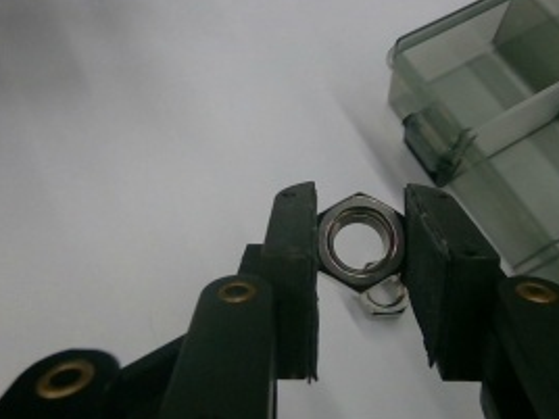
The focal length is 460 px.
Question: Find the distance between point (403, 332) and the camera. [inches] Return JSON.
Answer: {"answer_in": 6.9}

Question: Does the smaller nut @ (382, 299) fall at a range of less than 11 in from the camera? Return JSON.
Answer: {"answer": true}

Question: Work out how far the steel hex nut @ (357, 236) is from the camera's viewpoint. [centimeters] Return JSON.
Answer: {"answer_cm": 19.0}

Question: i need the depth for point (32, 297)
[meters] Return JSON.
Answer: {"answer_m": 0.199}

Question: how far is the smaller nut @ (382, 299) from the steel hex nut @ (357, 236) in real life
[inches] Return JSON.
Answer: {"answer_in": 1.1}

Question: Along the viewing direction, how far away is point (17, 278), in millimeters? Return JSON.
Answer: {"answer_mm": 203}

